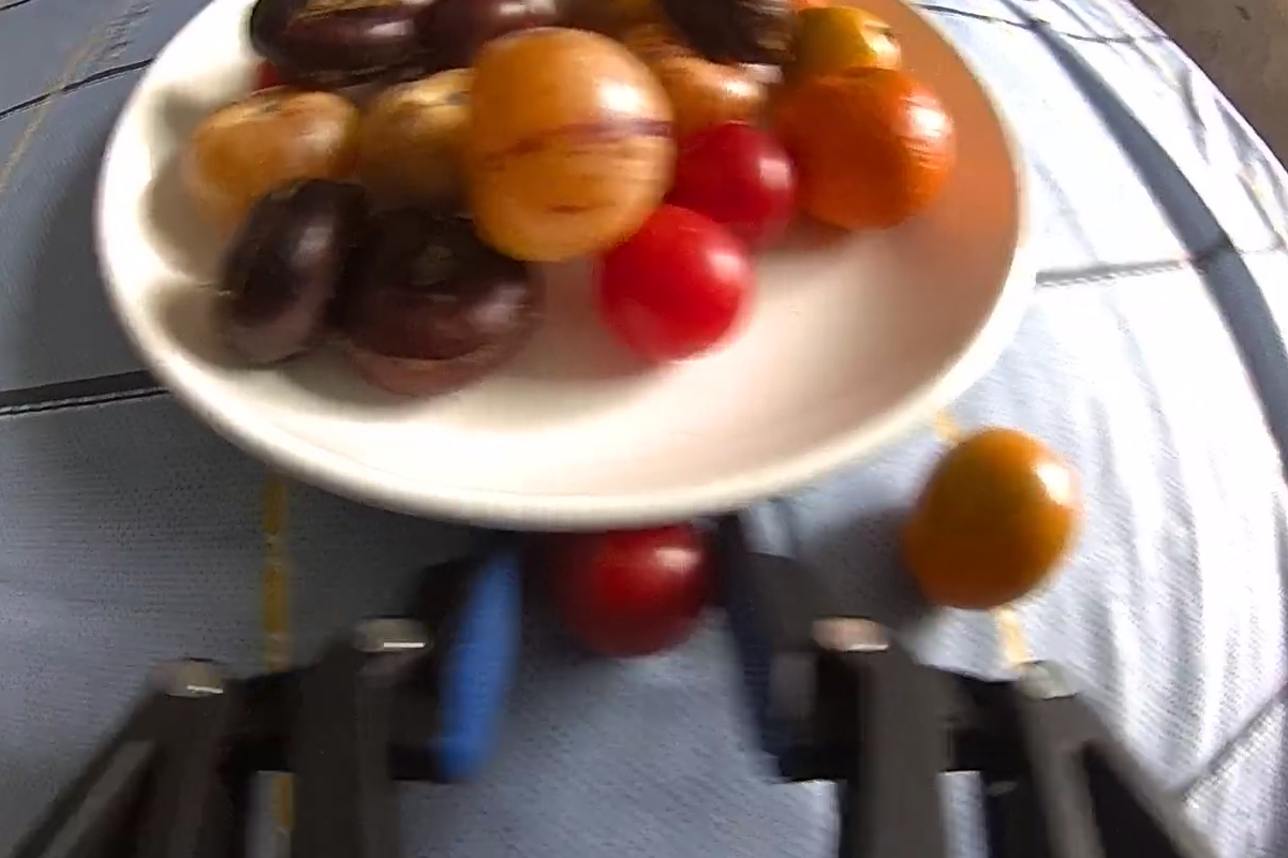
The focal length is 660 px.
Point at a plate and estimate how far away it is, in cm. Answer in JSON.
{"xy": [865, 333], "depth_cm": 14.3}
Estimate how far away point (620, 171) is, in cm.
10.6
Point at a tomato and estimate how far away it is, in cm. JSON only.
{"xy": [675, 289], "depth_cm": 12.4}
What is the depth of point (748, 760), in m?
0.11
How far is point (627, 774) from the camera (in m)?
0.10
